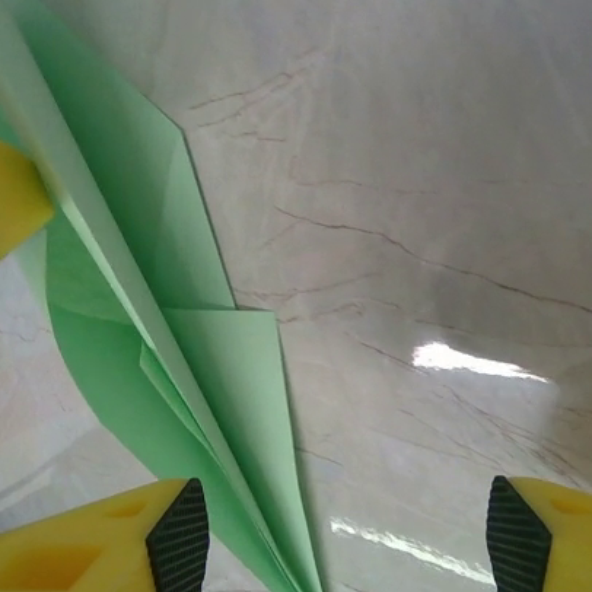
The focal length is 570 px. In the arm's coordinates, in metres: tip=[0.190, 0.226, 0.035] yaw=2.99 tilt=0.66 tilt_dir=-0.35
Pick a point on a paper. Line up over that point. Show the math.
Paper: at (131, 274)
Where the gripper would land: (432, 427)
Gap right in the picture ~ -0.085 m
Gap up in the picture ~ 0.019 m
Picture right, in the arm's axes = (cos(yaw), sin(yaw)) = (cos(2.99), sin(2.99)) = (-0.989, 0.151)
Picture up, in the arm's axes = (-sin(yaw), cos(yaw)) = (-0.151, -0.989)
Move = gap right * picture right + gap up * picture up = -0.085 * (-0.989, 0.151) + 0.019 * (-0.151, -0.989) = (0.081, -0.032) m
New position = tip + move = (0.190, 0.226) + (0.081, -0.032) = (0.271, 0.194) m
Distance to move = sqrt(0.081**2 + (-0.032)**2) = 0.087 m
Lined up already (within 0.02 m)? 0.087 >= 0.02, so no
